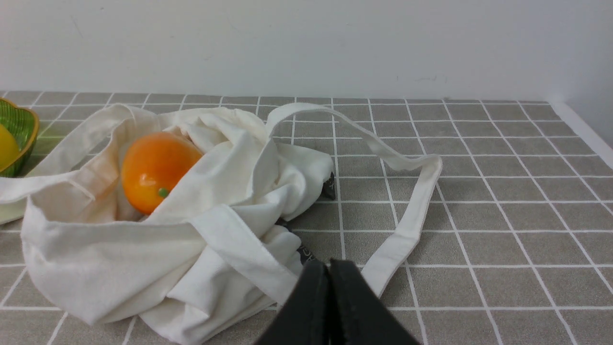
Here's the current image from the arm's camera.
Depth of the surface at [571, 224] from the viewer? around 40.0 centimeters
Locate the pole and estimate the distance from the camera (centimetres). No pole in view, so I can't say.
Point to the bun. There isn't a bun in this view.
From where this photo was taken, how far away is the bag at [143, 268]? around 27.0 centimeters
